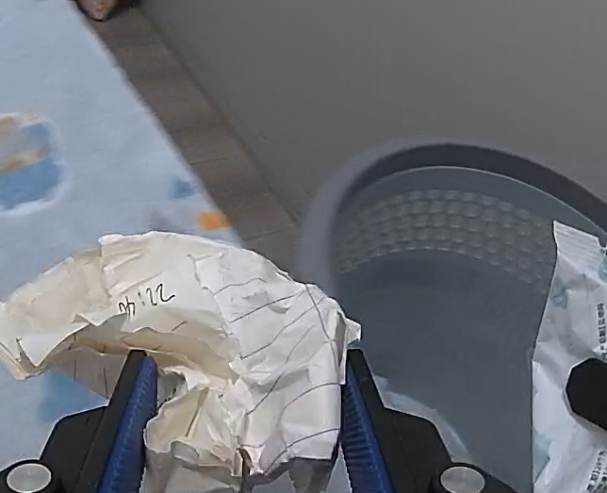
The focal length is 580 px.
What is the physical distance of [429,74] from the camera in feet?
2.14

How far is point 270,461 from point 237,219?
0.88m

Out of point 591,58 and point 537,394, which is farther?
point 591,58

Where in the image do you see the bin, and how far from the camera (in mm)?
(336, 208), 290 mm

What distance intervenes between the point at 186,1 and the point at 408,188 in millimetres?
997

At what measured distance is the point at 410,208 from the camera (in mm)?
384

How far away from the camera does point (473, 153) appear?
0.37m

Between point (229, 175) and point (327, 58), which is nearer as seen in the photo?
point (327, 58)

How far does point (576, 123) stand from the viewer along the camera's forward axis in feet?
1.65

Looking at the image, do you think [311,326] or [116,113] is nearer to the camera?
[311,326]

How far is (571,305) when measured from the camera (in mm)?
173

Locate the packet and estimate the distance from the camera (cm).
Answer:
(590, 350), 16.8 cm

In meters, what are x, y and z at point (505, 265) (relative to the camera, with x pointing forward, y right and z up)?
(0.421, 0.153, -0.014)

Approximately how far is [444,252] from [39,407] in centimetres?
30.4

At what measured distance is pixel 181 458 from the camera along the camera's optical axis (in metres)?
0.11

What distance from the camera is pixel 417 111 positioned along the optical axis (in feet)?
2.26

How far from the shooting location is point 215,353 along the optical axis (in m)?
0.12

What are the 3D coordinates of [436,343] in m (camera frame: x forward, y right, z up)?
(0.480, 0.114, -0.082)

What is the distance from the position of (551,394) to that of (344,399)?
0.333 ft
